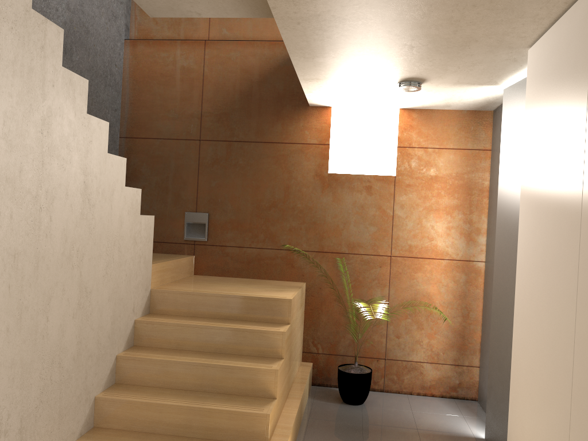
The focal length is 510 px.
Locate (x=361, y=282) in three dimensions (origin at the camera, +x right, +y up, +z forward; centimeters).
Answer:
(60, -55, 455)

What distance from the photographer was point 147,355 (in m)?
3.28

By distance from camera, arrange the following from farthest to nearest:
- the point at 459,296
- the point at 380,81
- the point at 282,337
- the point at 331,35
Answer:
the point at 459,296 > the point at 380,81 > the point at 282,337 > the point at 331,35

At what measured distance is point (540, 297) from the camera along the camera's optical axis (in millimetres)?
2469

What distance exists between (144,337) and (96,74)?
2337 mm

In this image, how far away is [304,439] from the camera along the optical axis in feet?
11.4

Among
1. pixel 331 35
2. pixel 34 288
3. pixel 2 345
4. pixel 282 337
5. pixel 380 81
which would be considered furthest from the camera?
pixel 380 81

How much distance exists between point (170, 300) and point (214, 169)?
1461mm

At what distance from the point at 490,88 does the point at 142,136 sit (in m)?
3.08

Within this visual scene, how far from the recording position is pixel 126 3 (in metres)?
4.84

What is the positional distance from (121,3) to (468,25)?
3447 mm

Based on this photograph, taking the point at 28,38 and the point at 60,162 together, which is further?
the point at 60,162

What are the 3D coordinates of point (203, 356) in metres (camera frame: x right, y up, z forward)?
(-0.59, -0.89, 3.32)

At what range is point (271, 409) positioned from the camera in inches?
116

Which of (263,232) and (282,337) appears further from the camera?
(263,232)

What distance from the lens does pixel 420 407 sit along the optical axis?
165 inches

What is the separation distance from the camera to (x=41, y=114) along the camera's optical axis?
237cm

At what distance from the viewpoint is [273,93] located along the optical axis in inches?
183

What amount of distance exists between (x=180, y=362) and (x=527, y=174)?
2.33 meters

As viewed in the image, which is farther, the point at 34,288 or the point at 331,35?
the point at 331,35

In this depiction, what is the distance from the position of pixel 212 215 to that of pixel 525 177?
281cm

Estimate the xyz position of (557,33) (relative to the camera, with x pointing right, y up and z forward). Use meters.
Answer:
(1.26, 0.89, 2.43)

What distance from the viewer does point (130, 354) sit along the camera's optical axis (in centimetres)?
329
